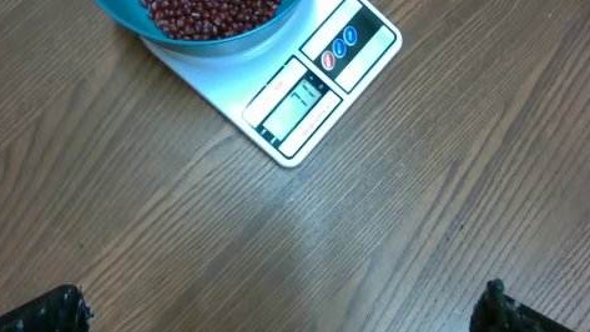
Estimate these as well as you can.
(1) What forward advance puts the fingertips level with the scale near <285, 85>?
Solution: 10.0 in along the approach axis.
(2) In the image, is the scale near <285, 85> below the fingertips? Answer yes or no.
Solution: No.
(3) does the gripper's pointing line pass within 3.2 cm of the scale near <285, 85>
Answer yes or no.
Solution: Yes
